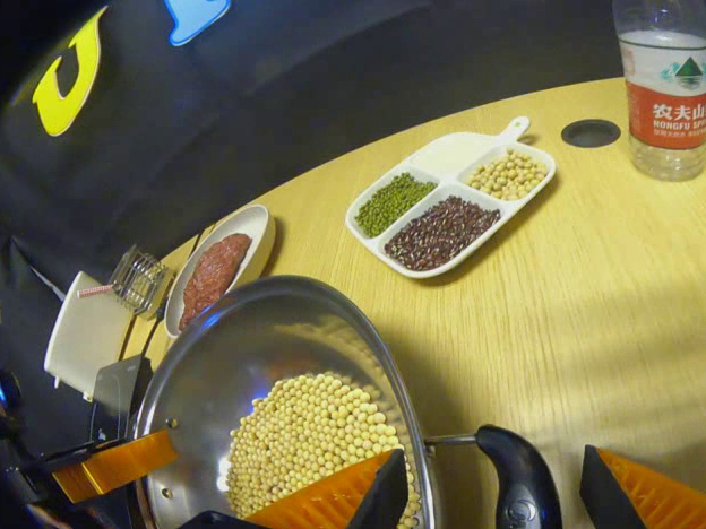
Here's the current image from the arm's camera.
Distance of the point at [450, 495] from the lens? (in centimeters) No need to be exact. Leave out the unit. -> 14
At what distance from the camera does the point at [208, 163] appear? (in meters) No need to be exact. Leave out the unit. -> 0.57
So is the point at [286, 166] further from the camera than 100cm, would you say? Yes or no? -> No.
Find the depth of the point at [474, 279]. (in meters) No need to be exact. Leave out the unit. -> 0.23
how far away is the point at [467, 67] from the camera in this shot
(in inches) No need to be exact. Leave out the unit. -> 15
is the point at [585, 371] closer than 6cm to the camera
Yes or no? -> No.
